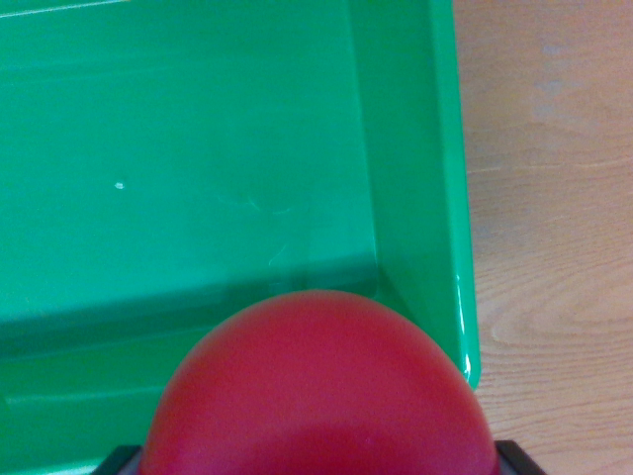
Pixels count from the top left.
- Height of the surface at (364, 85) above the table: 0.017 m
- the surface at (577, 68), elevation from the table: 0.000 m
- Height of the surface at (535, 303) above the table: 0.000 m
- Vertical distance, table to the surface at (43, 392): 0.040 m
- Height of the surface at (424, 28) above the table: 0.119 m
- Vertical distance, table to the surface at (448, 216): 0.129 m
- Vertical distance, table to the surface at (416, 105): 0.101 m
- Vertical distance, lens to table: 0.432 m
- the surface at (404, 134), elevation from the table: 0.079 m
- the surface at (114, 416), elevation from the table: 0.077 m
